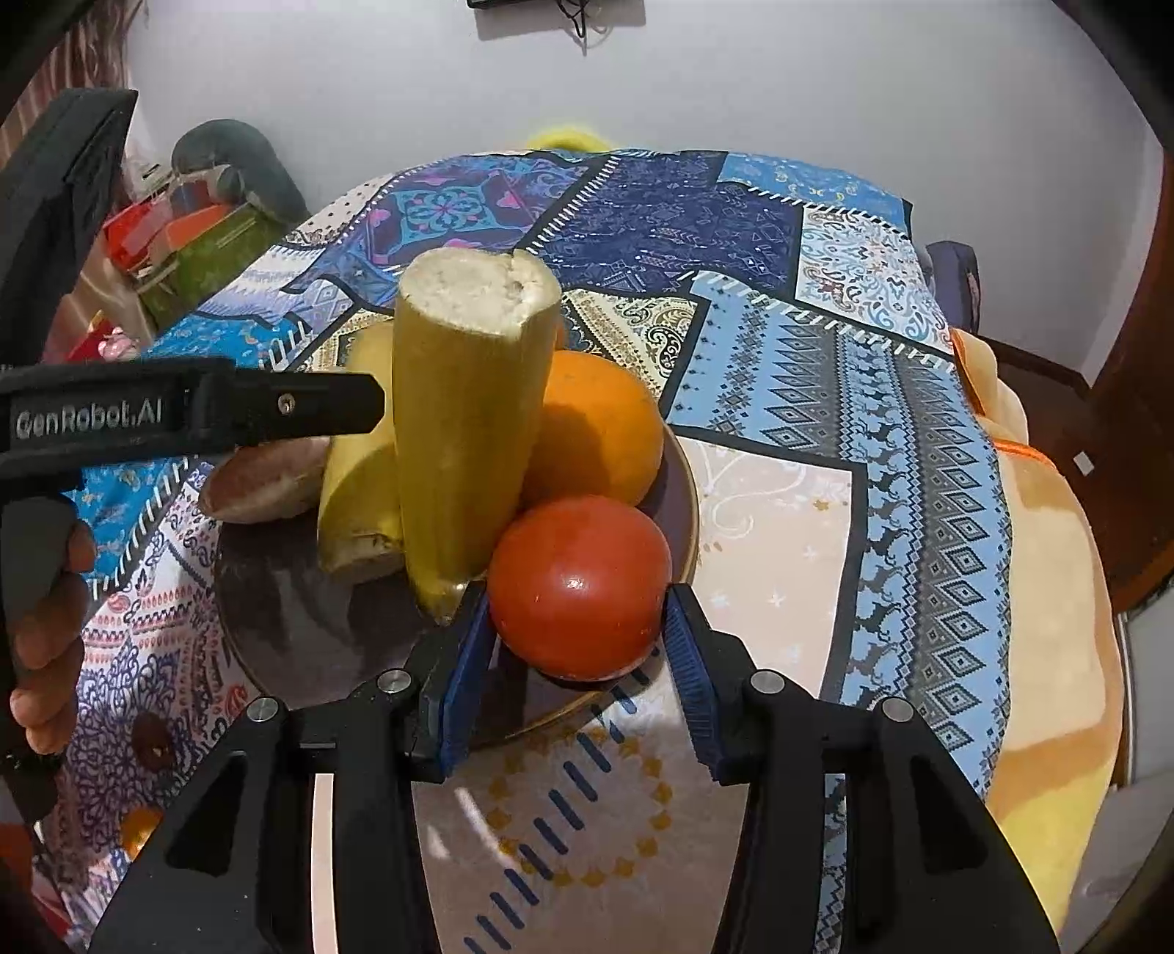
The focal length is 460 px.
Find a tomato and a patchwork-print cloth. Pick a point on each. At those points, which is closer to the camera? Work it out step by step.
Tomato: pixel (580, 571), depth ≈ 10.0 cm
Patchwork-print cloth: pixel (760, 289), depth ≈ 25.9 cm
Comparison: 10.0 < 25.9
Answer: tomato
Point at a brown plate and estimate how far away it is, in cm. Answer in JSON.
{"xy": [307, 637], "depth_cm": 13.5}
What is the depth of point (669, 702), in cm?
12.7
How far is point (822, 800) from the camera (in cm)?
4.6
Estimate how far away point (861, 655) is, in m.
0.123
